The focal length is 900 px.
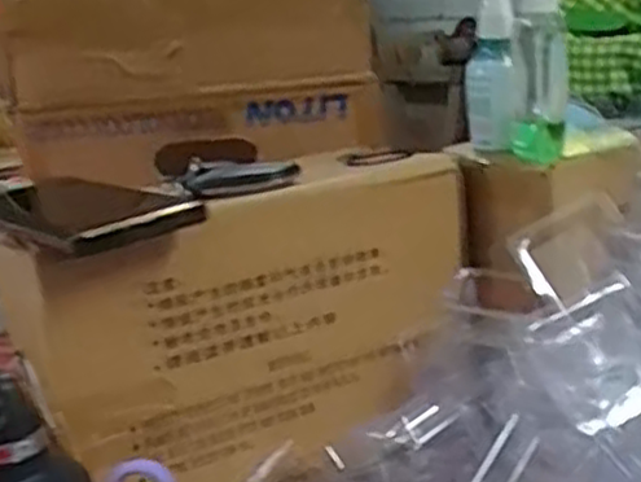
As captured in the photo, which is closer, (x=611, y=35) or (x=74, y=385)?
(x=74, y=385)

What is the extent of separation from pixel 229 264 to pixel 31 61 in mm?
376

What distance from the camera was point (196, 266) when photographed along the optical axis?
52.1cm

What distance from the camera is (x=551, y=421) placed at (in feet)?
1.595

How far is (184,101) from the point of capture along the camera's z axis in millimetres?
794

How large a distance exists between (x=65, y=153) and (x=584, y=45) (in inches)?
18.22

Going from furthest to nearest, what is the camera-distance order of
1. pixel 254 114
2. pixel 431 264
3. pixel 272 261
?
pixel 254 114 > pixel 431 264 > pixel 272 261

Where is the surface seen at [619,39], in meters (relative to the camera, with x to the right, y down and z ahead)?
(0.219, -0.147, 0.653)

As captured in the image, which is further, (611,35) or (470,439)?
(611,35)

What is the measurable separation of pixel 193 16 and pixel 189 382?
1.555ft

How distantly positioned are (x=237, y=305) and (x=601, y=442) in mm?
225

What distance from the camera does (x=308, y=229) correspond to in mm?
554

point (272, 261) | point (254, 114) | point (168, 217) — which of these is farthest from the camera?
point (254, 114)

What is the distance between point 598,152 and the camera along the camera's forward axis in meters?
0.596

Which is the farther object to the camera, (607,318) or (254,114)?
(254,114)

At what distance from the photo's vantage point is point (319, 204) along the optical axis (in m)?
0.559

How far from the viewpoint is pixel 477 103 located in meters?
0.625

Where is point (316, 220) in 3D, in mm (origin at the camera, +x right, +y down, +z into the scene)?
(-2, -12, 557)

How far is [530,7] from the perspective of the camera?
0.569 metres

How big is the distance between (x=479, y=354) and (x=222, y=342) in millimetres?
156

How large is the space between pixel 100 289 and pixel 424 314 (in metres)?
0.215

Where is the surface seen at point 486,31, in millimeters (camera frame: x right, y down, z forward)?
(114, -144, 619)

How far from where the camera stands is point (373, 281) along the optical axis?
58.9cm
